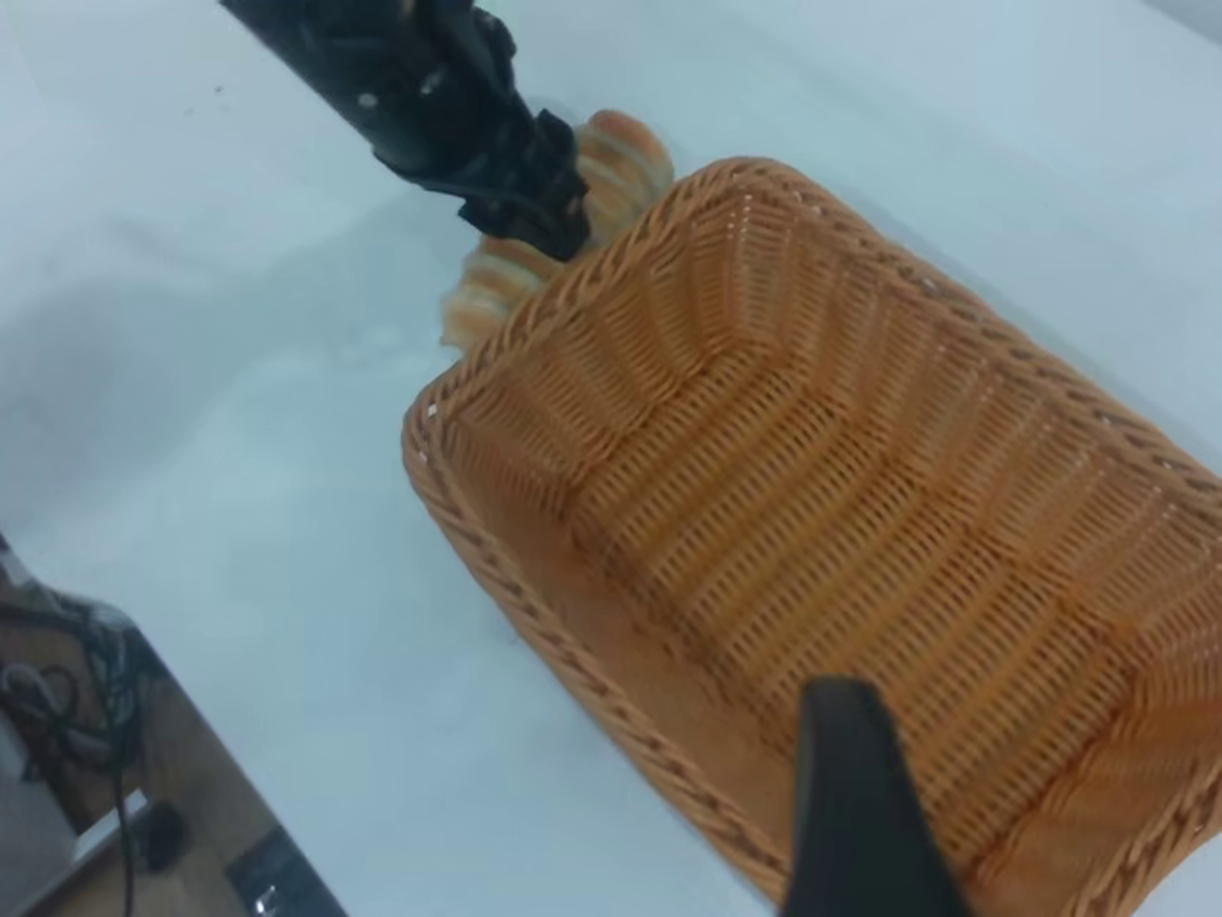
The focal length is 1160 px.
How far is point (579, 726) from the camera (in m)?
0.472
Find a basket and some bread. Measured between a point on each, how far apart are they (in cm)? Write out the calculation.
Basket: at (802, 518), depth ≈ 48.2 cm
Bread: at (615, 151), depth ≈ 49.9 cm
Gap in the image plane ≈ 17.5 cm
Depth gap = 49.9 - 48.2 = 1.7 cm
Straight-line distance = √(gap in the image plane² + depth gap²) = √(17.5² + 1.7²) = 17.6 cm
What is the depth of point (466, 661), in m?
0.491
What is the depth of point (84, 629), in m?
1.402
